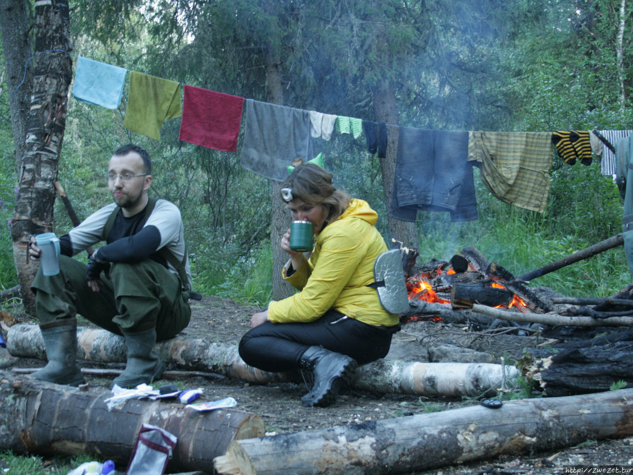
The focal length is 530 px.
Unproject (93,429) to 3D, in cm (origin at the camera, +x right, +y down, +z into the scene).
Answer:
(-99, 85, 232)

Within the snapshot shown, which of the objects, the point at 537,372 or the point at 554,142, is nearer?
the point at 537,372

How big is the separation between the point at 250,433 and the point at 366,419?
83 cm

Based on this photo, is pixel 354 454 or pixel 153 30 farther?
pixel 153 30

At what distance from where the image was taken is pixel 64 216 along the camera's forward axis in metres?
11.5

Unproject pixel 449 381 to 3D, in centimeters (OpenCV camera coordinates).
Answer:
(78, 84, 310)

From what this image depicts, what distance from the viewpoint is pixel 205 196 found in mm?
11140

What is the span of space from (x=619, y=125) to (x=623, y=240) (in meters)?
3.94

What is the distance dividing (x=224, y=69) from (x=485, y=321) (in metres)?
5.41

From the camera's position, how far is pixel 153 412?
229 cm

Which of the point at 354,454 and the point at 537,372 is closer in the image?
the point at 354,454

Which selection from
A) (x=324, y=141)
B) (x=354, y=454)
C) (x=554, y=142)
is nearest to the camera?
(x=354, y=454)

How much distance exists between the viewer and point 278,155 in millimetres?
6664

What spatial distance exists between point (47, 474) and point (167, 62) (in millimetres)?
7055

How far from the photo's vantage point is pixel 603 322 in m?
4.39

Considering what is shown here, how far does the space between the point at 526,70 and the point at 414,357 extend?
42.5ft

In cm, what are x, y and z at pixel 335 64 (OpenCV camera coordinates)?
(28, -262, 800)

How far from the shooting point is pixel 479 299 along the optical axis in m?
5.53

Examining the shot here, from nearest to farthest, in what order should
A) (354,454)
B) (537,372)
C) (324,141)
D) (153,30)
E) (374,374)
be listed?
(354,454)
(537,372)
(374,374)
(153,30)
(324,141)

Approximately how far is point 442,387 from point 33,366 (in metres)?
3.04

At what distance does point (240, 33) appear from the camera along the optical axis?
770cm

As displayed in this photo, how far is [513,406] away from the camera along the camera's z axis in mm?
2409

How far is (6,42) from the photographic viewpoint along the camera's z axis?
20.5ft
